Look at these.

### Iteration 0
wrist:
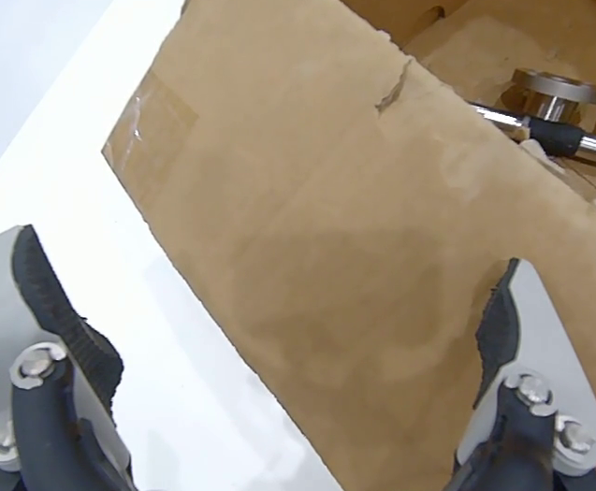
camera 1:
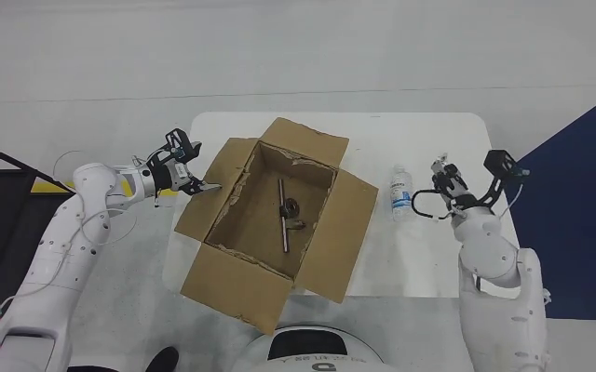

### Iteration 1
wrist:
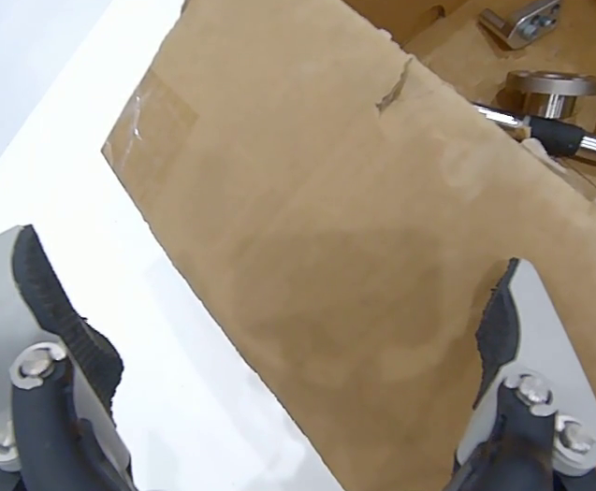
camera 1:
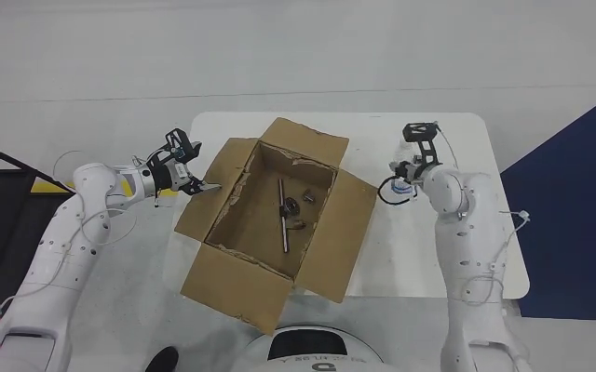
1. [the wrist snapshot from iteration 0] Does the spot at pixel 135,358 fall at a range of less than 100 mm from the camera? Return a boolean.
False
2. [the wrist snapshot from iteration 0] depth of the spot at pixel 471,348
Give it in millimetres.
114
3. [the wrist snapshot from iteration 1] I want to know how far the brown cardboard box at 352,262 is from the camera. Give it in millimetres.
125
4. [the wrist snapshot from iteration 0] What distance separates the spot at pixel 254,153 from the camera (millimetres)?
138
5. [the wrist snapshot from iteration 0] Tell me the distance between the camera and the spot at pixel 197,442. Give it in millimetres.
258
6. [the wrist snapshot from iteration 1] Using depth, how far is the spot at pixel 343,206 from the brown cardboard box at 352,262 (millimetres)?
16
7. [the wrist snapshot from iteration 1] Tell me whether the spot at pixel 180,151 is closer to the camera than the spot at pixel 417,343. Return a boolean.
False
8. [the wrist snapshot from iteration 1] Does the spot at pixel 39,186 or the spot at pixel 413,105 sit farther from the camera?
spot at pixel 39,186
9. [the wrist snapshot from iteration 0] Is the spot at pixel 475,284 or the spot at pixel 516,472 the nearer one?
spot at pixel 516,472
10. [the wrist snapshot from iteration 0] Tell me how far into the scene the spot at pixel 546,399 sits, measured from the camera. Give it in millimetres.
74
